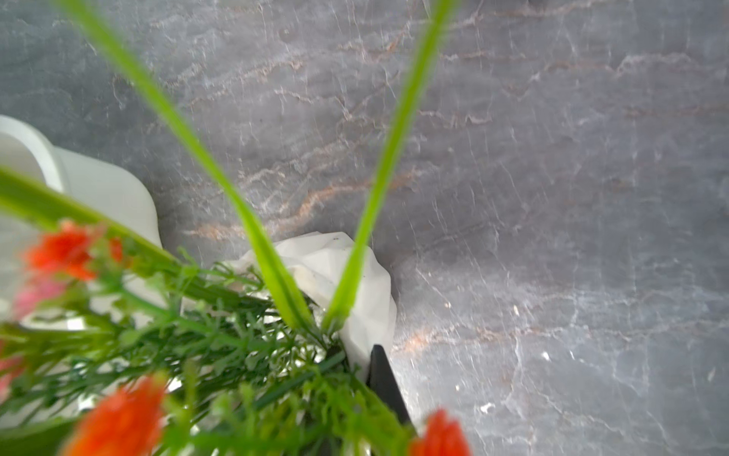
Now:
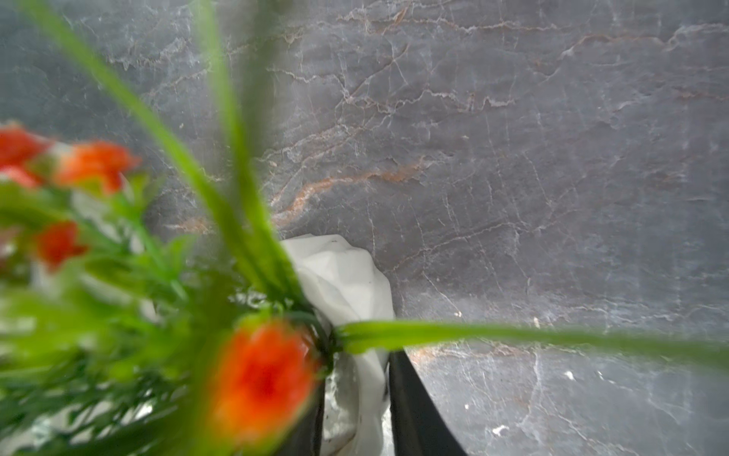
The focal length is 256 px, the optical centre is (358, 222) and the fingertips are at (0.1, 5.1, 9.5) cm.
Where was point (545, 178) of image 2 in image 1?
[519, 185]
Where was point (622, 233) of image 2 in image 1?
[585, 231]
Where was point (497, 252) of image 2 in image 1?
[480, 249]
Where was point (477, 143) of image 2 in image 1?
[460, 155]
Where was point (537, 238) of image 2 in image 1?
[514, 236]
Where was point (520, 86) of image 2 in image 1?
[496, 106]
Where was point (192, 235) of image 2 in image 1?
[207, 240]
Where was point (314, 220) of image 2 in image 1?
[319, 224]
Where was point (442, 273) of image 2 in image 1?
[433, 268]
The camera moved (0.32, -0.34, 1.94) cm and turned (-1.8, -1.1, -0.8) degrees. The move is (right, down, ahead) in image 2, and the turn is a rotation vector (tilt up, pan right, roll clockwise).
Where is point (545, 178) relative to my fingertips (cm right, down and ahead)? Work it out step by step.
Match in image 1: (519, 185)
Lens distortion: small
Corrected for the turn = (519, 185) rotated by (1.8, 1.1, 0.8) degrees = (527, 179)
Shift in x = 527 − 545 = -18 px
Pixels from centre = 527 − 358 = 169 px
Depth = (focal length × move right − pixels from centre × move ahead) ÷ shift = (256 × 0.32 − 169 × 1.94) ÷ (-18) = (81.92 − 327.86) ÷ (-18) = -245.94 ÷ (-18) = 13.7 cm
Right of the camera ≈ 10.0 cm
Down from the camera ≈ -2.2 cm
Offset = (right, down, depth) − fingertips = (10.0, -2.2, 13.7) − (0.1, 5.1, 9.5) = (9.9, -7.3, 4.2) cm
Would closing now pinch that exact spot? no
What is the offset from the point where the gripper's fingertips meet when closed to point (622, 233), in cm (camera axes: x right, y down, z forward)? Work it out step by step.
Match in image 1: (585, 231)
Lens distortion: small
Corrected for the turn = (585, 231) rotated by (1.8, 1.1, 0.8) degrees = (594, 226)
Shift in x = 594 − 622 = -28 px
Pixels from centre = 594 − 358 = 236 px
Depth = (focal length × move right − pixels from centre × move ahead) ÷ shift = (256 × 0.32 − 236 × 1.94) ÷ (-28) = (81.92 − 457.84) ÷ (-28) = -375.92 ÷ (-28) = 13.4 cm
Right of the camera = (x − centre x) × depth ÷ focal length = (622 − 358) × 13.4 ÷ 256 = 13.8 cm
Down from the camera = (y − centre y) × depth ÷ focal length = (233 − 222) × 13.4 ÷ 256 = 0.6 cm
Offset = (right, down, depth) − fingertips = (13.8, 0.6, 13.4) − (0.1, 5.1, 9.5) = (13.7, -4.5, 3.9) cm
Would closing now pinch that exact spot? no
